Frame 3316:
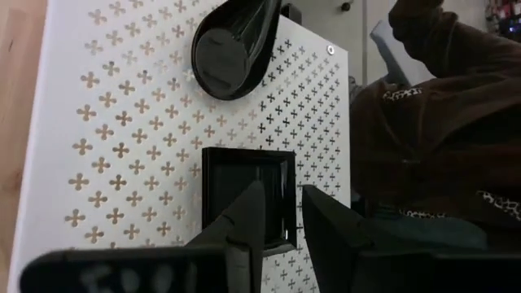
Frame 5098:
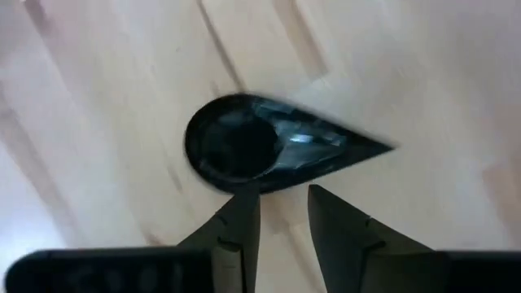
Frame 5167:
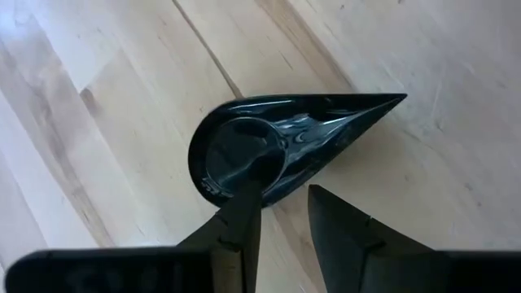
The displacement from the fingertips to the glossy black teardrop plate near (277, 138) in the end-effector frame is 0 cm to the left, 2 cm up and 0 cm forward.
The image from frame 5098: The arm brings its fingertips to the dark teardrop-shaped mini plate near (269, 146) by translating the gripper 1 cm to the left, 1 cm up and 3 cm forward.
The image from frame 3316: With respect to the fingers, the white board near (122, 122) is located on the left.
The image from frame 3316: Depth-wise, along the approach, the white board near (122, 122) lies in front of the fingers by 3 cm.
